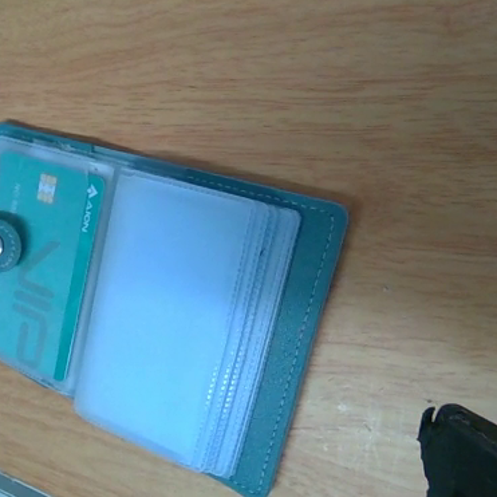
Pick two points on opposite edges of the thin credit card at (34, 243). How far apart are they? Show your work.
Physical size: about 8.7 cm
Edge pixels: (10, 362), (52, 162)
Size in pixels = sqrt((52 - 10)^2 + (362 - 162)^2) = 204 px
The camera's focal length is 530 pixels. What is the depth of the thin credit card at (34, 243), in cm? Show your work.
Distance from the camera = focal length * physical size / size in pixels = 530 * 8.7 / 204 = 22.6 cm
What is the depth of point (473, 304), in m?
0.148
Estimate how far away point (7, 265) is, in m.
0.214
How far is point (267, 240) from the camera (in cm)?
16.6
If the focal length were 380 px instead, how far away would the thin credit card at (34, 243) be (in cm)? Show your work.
Distance from the camera = focal length * physical size / size in pixels = 380 * 8.7 / 204 = 16.2 cm
